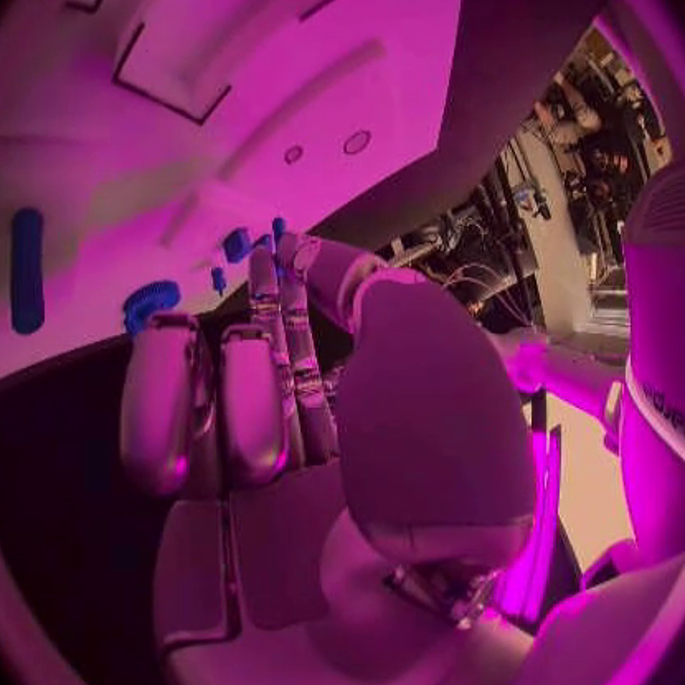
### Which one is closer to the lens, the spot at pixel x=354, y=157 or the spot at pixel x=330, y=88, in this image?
The spot at pixel x=330, y=88

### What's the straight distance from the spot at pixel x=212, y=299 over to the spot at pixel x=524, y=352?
Around 63.2 centimetres

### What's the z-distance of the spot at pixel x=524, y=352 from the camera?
Around 41.3 centimetres

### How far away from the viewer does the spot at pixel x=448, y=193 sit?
Around 40.8 centimetres

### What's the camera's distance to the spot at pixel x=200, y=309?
Around 30.0 centimetres

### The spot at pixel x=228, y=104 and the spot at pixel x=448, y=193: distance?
Around 47.2 centimetres

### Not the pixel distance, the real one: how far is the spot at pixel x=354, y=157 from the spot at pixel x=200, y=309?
Around 28.2 centimetres

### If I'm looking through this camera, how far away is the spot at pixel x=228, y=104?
Around 7.2 centimetres

